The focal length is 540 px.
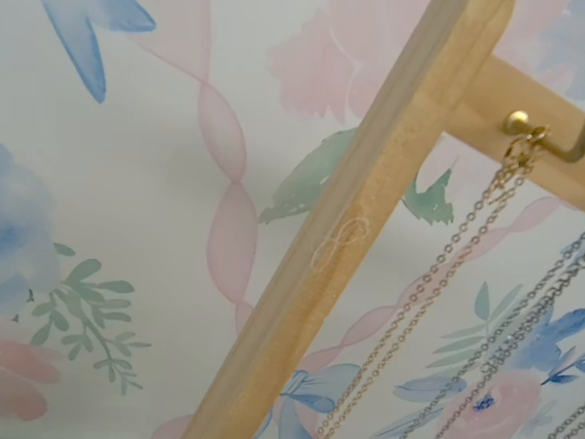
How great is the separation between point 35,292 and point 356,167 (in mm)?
260

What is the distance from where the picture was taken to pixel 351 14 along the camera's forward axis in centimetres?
31.4

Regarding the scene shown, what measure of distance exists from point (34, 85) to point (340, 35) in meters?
0.167

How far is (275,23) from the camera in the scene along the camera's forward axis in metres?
0.302

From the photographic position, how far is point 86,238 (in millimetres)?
328

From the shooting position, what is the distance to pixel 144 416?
0.425 metres

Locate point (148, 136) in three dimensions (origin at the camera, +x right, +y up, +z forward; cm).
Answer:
(-8.4, 4.2, 30.9)

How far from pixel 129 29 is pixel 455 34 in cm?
19.1

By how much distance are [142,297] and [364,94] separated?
19.2cm

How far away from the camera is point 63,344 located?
1.186 ft

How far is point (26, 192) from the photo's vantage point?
0.300 metres

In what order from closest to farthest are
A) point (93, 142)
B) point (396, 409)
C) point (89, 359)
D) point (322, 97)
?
point (93, 142)
point (322, 97)
point (89, 359)
point (396, 409)

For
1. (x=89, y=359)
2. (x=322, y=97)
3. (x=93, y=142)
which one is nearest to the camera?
(x=93, y=142)

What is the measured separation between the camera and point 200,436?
0.622 feet

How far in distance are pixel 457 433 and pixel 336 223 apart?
524mm

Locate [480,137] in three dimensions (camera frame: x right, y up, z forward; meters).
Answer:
(0.050, 0.020, 0.153)

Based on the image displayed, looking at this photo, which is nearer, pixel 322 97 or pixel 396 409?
pixel 322 97

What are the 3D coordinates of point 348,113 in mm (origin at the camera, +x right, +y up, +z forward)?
(33, 59, 346)

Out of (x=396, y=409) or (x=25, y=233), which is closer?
(x=25, y=233)

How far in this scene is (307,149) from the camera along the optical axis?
34.9cm

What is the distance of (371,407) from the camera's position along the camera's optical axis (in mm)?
523

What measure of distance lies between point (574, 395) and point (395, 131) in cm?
60.9
